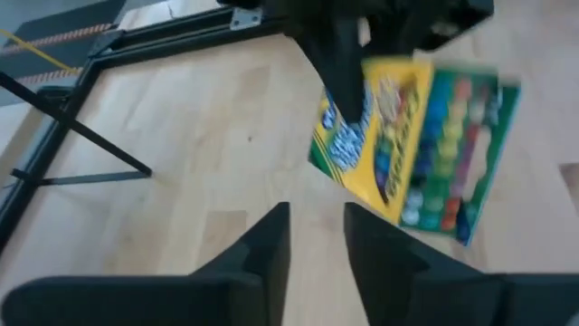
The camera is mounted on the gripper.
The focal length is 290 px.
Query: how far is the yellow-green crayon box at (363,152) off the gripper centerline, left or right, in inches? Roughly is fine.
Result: That's 1 inch to the right.
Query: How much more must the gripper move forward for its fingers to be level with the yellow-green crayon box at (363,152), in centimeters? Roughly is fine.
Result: Estimated 5 centimeters.
